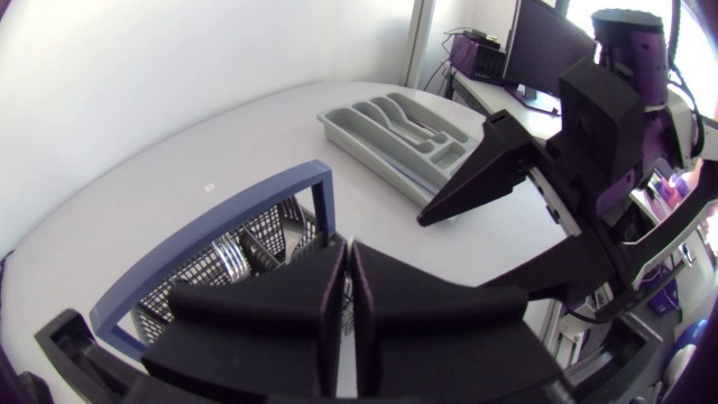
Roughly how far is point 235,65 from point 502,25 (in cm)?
190.2

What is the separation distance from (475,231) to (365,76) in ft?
2.83

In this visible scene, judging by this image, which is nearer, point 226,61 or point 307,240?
point 307,240

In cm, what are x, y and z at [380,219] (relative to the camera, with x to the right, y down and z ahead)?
(5.5, 6.1, 42.3)

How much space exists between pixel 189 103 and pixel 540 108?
1.48m

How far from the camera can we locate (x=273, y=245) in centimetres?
26.7

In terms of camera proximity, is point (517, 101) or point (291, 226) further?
point (517, 101)

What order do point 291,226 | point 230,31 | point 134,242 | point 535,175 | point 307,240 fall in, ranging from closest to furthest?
point 535,175
point 291,226
point 307,240
point 134,242
point 230,31

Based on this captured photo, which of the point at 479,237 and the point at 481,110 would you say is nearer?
the point at 479,237

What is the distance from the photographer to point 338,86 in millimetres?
817

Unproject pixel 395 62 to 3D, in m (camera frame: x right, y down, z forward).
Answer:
(0.235, -0.604, 1.156)

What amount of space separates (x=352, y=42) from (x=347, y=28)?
0.228 feet

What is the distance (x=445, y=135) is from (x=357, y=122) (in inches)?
8.32

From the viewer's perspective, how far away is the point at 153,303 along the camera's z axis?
18.3 cm

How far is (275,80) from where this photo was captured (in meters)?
0.74

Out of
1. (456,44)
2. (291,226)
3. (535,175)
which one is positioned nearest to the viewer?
(535,175)

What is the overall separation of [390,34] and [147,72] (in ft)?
3.24

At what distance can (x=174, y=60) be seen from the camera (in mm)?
461

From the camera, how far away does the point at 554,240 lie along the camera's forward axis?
40.9cm

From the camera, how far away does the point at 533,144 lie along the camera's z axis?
127 mm

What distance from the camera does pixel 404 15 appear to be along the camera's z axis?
3.270ft

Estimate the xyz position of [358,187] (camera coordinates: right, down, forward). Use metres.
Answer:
(0.019, 0.009, 0.473)

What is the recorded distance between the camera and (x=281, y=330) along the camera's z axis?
39 mm
